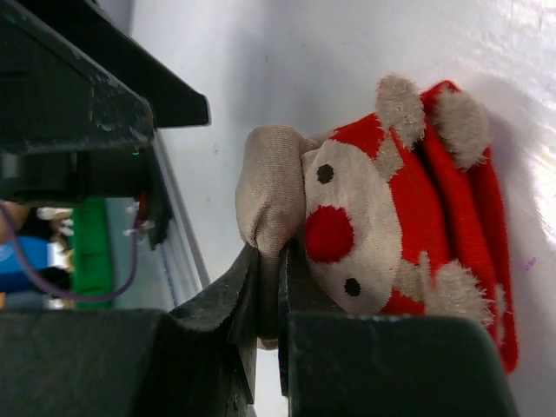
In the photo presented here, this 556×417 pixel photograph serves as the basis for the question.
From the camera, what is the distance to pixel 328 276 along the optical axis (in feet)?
0.405

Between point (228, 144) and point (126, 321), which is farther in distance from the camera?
point (228, 144)

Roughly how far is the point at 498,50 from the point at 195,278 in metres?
0.254

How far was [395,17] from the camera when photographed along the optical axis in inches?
4.60

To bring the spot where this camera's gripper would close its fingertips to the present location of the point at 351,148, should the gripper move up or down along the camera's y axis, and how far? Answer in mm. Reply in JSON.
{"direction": "up", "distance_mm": 38}

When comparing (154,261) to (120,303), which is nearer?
(154,261)

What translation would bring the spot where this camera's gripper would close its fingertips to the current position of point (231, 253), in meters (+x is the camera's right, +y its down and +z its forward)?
(-0.031, 0.013, 0.082)

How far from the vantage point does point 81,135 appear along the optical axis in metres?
0.101

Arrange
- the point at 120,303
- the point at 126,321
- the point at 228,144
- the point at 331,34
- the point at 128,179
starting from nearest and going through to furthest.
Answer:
the point at 126,321 < the point at 331,34 < the point at 228,144 < the point at 128,179 < the point at 120,303

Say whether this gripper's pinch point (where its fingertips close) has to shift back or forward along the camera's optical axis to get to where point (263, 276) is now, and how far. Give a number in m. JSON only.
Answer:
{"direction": "back", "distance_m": 0.037}

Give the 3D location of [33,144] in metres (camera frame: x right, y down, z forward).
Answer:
(-0.076, -0.019, 0.102)

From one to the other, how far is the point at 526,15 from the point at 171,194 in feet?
1.004

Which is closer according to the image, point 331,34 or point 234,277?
point 234,277

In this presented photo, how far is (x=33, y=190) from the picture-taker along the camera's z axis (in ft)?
1.053

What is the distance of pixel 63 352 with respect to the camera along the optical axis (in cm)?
3.1

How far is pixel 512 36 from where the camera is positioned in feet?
0.287

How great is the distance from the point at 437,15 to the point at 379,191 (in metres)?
0.057

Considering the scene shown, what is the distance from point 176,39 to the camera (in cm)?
32.2

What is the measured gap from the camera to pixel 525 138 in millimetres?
86

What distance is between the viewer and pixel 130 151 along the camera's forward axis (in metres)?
0.385

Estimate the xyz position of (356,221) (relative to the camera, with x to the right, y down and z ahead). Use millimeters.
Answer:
(24, 5, 116)

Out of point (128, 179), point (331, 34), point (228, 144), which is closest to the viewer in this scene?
point (331, 34)

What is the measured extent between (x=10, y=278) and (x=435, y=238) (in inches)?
92.93

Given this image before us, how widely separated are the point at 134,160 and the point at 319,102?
29.9 cm

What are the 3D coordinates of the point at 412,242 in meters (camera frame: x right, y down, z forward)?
(0.037, 0.010, 0.098)

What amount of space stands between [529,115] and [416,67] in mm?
39

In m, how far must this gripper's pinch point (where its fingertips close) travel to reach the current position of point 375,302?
0.054
